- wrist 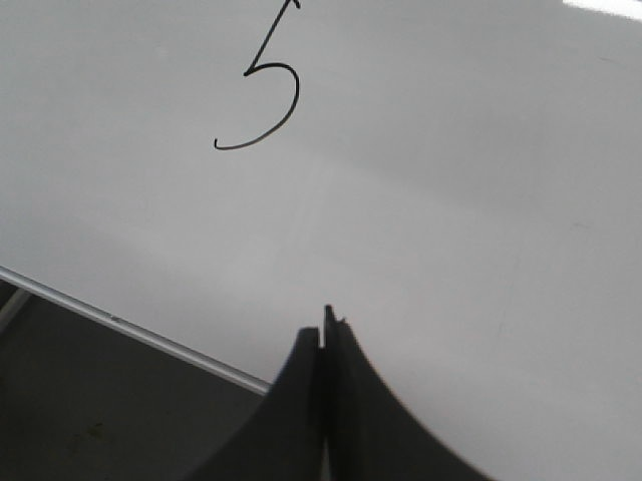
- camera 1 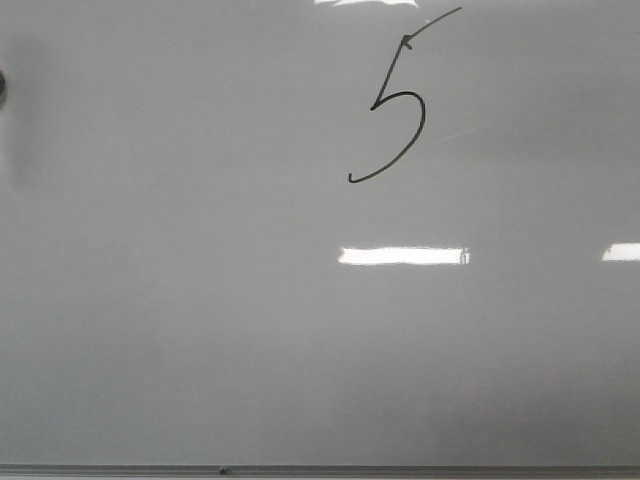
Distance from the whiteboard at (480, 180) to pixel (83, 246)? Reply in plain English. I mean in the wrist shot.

Roughly 327 millimetres in a straight line.

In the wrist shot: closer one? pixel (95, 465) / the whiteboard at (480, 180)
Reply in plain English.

The whiteboard at (480, 180), I think.

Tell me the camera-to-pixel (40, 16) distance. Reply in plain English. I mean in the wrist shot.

It's roughly 415 millimetres from the lens.

